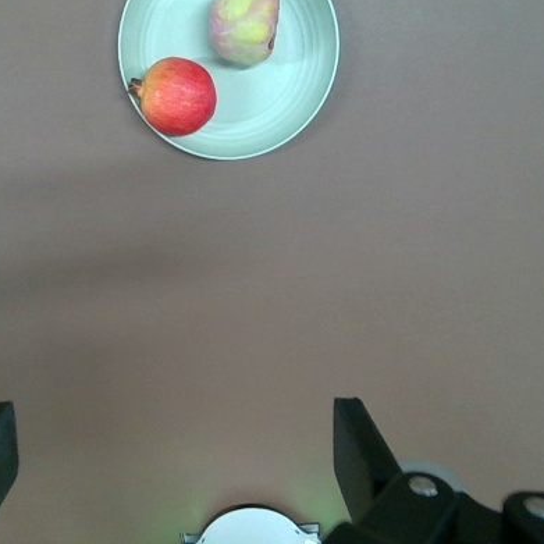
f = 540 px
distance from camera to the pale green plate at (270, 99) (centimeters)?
57.7 cm

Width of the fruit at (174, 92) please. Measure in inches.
2.9 in

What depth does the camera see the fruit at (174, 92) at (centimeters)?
51.0 cm

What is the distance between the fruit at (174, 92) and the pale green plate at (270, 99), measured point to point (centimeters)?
11.9 cm

